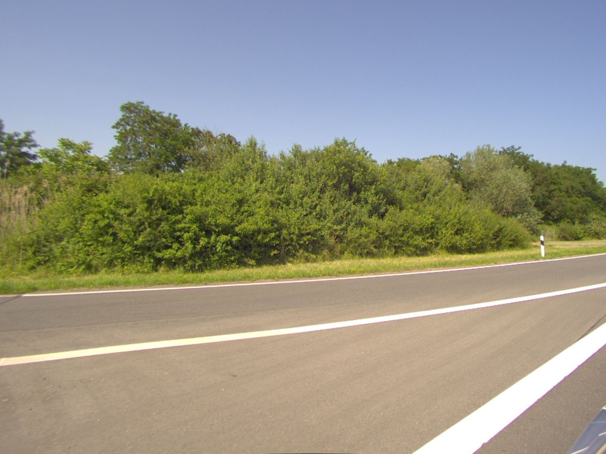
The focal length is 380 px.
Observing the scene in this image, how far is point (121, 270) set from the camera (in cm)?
1314

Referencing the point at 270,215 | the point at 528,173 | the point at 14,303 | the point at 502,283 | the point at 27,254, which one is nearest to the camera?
the point at 14,303

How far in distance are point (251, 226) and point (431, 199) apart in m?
15.1

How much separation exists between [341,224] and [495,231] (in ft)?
41.9

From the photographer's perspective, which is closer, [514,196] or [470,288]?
[470,288]

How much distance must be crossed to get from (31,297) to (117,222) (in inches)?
187

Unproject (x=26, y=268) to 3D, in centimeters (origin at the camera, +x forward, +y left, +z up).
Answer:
(1331, 956, -137)

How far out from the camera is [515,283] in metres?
9.70

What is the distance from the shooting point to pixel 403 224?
20472 millimetres

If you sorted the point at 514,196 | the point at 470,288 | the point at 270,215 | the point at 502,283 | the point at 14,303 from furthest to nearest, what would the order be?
the point at 514,196 → the point at 270,215 → the point at 502,283 → the point at 470,288 → the point at 14,303

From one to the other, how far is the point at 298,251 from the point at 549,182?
52.2 m

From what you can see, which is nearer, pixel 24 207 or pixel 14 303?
pixel 14 303

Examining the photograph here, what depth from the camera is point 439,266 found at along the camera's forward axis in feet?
46.5

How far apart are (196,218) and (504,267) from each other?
11.5m

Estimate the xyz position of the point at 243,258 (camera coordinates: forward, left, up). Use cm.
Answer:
(1478, 232, -117)

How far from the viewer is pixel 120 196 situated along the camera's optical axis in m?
13.7

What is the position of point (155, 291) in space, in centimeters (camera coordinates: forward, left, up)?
(915, 353, -149)

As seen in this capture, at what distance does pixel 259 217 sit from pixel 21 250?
859 centimetres

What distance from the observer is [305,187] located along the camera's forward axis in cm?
1863

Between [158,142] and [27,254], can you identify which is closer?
[27,254]

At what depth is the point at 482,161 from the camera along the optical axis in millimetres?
48973

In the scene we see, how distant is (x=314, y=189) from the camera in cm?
2022

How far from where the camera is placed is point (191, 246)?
44.2 ft
